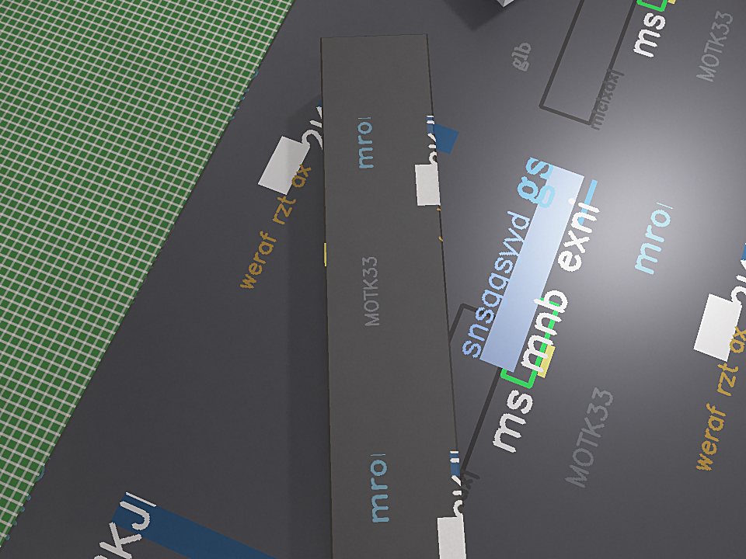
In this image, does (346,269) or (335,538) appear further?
(346,269)

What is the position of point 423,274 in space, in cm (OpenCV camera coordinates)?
(1.9, -0.2, 30.4)

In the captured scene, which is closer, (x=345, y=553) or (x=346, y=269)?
(x=345, y=553)

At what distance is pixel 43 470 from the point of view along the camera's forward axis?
32.2 cm

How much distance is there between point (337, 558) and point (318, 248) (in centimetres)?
13.6

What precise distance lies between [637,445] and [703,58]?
0.625 feet

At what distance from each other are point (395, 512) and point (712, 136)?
0.230 metres

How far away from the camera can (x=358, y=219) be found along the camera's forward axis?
312 millimetres

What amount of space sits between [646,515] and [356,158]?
182mm

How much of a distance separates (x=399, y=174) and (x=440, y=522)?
133mm

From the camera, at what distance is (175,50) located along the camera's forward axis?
129.3 cm

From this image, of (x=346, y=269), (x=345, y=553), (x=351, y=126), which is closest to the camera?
(x=345, y=553)

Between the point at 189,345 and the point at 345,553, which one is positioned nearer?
the point at 345,553

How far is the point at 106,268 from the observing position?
1.170 m

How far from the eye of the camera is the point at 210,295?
1.132 feet

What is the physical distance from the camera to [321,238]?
353 mm

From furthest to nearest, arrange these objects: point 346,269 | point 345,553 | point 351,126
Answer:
1. point 351,126
2. point 346,269
3. point 345,553

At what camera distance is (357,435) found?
0.933 feet

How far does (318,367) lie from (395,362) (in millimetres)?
52

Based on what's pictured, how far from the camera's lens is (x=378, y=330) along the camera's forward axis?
29.7 cm

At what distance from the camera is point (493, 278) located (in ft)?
1.139

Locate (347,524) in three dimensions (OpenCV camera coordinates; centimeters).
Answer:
(-0.9, 8.4, 27.4)

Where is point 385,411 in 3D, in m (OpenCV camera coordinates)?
(0.004, 0.048, 0.287)
